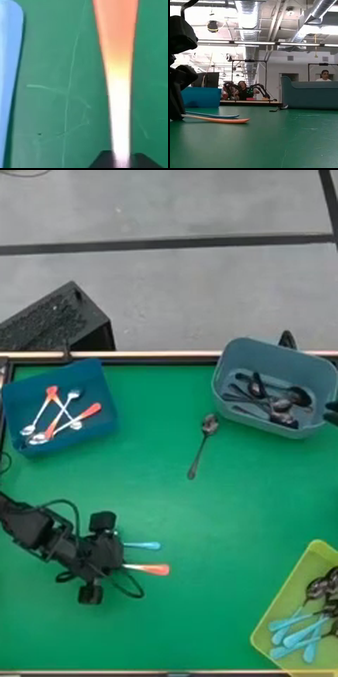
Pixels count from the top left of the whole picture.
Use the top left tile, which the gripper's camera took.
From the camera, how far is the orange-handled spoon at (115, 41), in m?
~0.117 meters
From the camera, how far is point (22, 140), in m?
~0.103 meters
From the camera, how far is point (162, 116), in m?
~0.107 meters
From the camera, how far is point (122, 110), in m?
~0.108 meters
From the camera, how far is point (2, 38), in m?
~0.117 meters
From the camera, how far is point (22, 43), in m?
~0.118 meters
